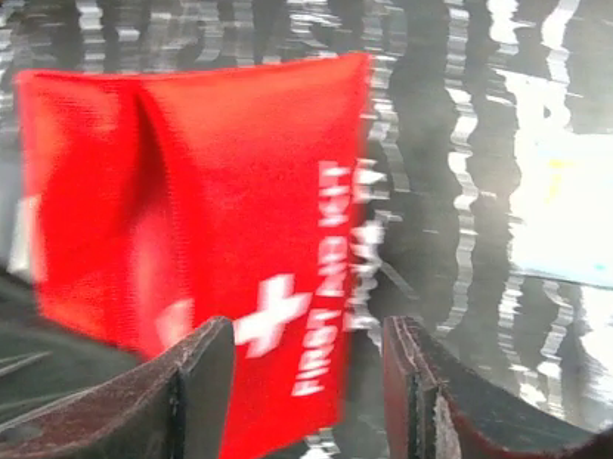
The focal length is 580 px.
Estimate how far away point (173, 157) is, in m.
0.167
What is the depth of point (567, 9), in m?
0.292
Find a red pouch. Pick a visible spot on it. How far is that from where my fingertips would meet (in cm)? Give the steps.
Where the fingertips would meet: pixel (306, 327), depth ~ 14.9 cm
Red pouch: pixel (194, 191), depth ~ 17.4 cm
Ahead = object depth - fingertip depth = 17.4 - 14.9 = 2.5 cm
Right of the fingertips ~ -3.5 cm
Down from the fingertips ~ -3.8 cm
Distance = sqrt(ahead**2 + right**2 + down**2) = sqrt(2.5**2 + (-3.5)**2 + (-3.8)**2) = 5.7 cm
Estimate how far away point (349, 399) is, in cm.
34.1
